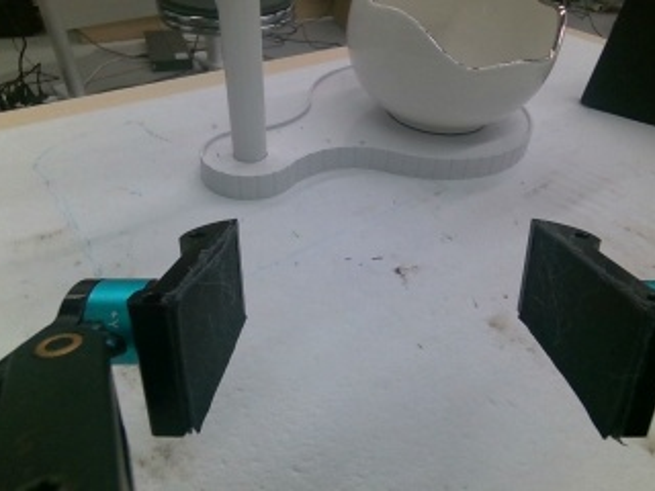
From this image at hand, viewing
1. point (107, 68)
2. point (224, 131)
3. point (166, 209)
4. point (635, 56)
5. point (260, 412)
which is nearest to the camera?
point (260, 412)

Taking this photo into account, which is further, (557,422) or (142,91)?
(142,91)

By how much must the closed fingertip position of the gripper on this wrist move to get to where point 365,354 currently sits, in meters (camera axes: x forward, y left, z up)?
(0.070, -0.002, -0.038)

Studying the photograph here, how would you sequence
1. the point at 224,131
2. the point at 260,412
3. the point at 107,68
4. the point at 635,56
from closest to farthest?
1. the point at 260,412
2. the point at 224,131
3. the point at 635,56
4. the point at 107,68

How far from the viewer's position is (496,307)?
0.204 meters

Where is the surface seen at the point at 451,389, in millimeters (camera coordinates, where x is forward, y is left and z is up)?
(172, -49, -57)

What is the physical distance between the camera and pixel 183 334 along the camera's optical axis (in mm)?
76

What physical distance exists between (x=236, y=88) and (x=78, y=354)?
19.8 cm

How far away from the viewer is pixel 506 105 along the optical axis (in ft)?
0.879

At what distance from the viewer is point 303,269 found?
21.9cm

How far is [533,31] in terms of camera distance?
290 mm

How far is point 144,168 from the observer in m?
0.276

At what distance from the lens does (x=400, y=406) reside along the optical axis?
0.166 metres

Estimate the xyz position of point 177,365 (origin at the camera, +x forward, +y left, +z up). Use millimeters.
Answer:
(75, 25, -20)

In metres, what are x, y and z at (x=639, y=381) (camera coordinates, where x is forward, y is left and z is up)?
(0.070, -0.051, -0.022)

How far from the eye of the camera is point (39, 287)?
202 millimetres

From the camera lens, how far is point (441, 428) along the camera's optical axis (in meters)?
0.161

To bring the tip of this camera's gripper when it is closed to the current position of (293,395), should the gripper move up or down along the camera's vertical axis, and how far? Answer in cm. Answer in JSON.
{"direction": "down", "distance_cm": 4.9}

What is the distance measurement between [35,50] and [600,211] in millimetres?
2394

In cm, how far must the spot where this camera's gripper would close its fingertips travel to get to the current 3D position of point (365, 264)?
10.9

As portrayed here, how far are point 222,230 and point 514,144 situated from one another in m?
0.256

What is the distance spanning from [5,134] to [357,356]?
10.96 inches

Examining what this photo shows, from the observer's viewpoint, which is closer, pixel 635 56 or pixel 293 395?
pixel 293 395

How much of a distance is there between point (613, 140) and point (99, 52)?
2289mm

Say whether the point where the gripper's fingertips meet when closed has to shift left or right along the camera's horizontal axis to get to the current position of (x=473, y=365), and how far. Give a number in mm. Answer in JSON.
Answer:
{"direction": "right", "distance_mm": 47}

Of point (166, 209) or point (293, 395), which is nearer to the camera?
point (293, 395)

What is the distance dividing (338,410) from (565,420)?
0.086 meters
